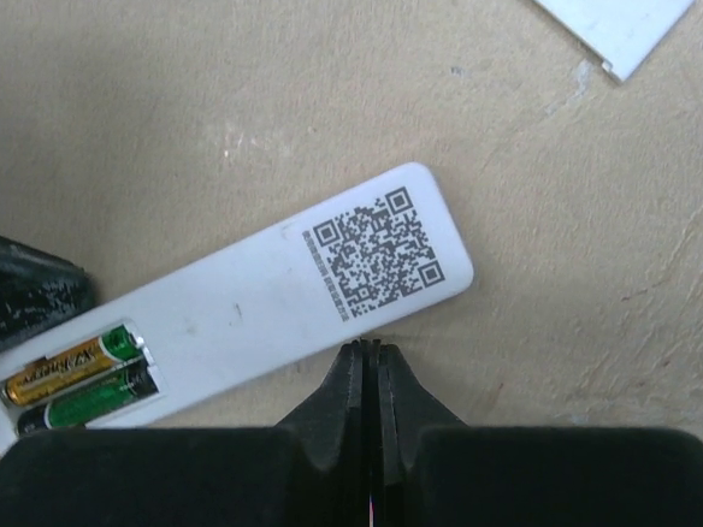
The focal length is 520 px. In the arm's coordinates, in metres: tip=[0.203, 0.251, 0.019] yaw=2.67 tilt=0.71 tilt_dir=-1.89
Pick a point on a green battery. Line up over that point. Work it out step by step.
Green battery: pixel (126, 385)
Where the gripper would land: (376, 345)
Offset right in the image ≈ -0.066 m
Offset up in the image ≈ -0.008 m
Image right, in the arm's axes = (cos(yaw), sin(yaw)) = (cos(2.67), sin(2.67)) = (-0.891, 0.454)
Image up, in the arm's axes = (-sin(yaw), cos(yaw)) = (-0.454, -0.891)
Move = offset right · image right + offset up · image up = -0.066 · (-0.891, 0.454) + (-0.008) · (-0.454, -0.891) = (0.062, -0.023) m
Goal = tip + move = (0.203, 0.251) + (0.062, -0.023) = (0.265, 0.228) m
Length of the move = √(0.062² + (-0.023)²) = 0.066 m
Lined up before the move (within 0.02 m)? 0.066 ≥ 0.02, so no
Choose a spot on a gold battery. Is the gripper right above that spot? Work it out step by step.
Gold battery: pixel (112, 349)
Where the gripper would land: (376, 345)
Offset right in the image ≈ -0.068 m
Offset up in the image ≈ 0.002 m
Image right, in the arm's axes = (cos(yaw), sin(yaw)) = (cos(2.67), sin(2.67)) = (-0.891, 0.454)
Image up, in the arm's axes = (-sin(yaw), cos(yaw)) = (-0.454, -0.891)
Move = offset right · image right + offset up · image up = -0.068 · (-0.891, 0.454) + 0.002 · (-0.454, -0.891) = (0.060, -0.033) m
Goal = tip + move = (0.203, 0.251) + (0.060, -0.033) = (0.263, 0.218) m
Length of the move = √(0.060² + (-0.033)²) = 0.068 m
Lined up (within 0.02 m)? 0.068 ≥ 0.02, so no
